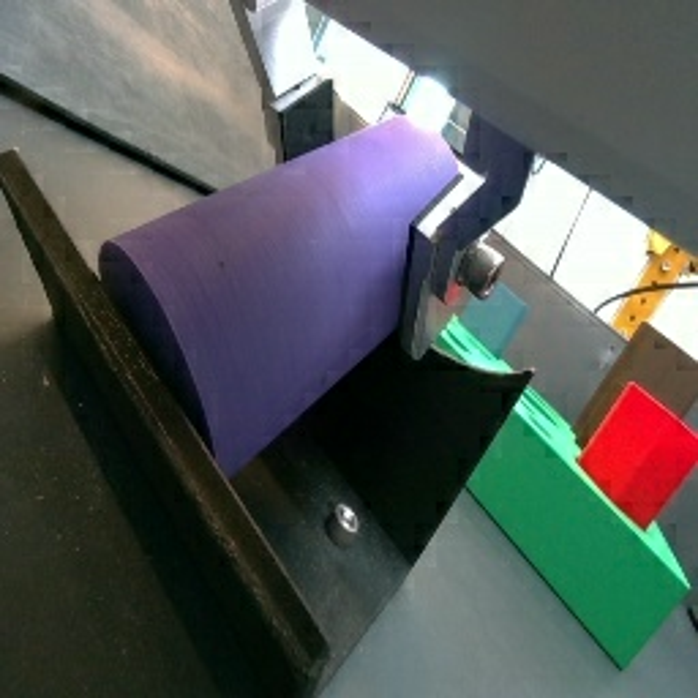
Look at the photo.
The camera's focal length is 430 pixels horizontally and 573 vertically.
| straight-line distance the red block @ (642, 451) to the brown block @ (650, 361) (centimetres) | 17.5 |
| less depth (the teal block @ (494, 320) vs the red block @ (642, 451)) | red block |
